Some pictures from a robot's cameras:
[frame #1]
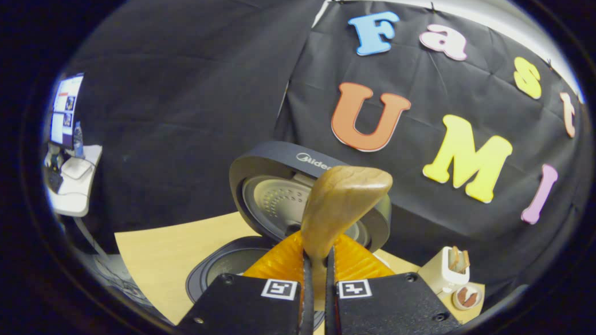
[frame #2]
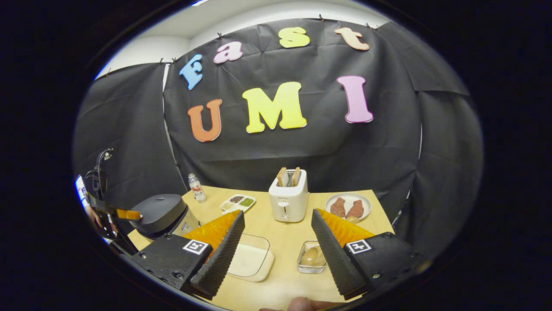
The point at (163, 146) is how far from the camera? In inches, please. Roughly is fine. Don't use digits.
Thirty-two inches

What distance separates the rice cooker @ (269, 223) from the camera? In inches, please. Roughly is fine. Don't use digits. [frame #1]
Eleven inches

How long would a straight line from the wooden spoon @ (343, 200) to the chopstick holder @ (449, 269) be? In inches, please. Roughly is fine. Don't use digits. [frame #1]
Twenty-three inches

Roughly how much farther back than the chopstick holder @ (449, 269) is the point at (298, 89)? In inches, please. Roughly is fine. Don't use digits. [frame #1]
Twenty inches

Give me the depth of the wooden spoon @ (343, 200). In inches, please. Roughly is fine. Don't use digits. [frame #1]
Three inches

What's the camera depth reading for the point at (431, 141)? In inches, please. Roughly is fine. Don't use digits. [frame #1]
Twenty-three inches

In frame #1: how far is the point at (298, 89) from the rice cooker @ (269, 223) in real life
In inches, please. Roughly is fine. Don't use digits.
Thirty inches

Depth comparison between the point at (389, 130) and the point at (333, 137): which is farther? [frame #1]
The point at (333, 137)

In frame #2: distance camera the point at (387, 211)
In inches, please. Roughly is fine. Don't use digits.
Twenty-nine inches

